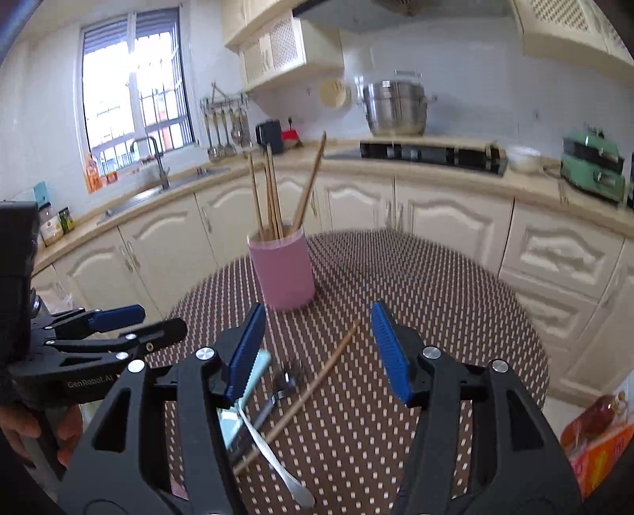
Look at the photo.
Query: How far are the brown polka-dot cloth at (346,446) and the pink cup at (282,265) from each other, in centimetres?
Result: Around 23 centimetres, point to point.
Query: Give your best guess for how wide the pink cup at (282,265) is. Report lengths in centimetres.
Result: 8 centimetres
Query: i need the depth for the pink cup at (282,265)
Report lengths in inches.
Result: I'd say 12 inches.
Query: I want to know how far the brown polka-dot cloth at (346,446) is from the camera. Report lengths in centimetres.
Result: The brown polka-dot cloth at (346,446) sits about 17 centimetres away.
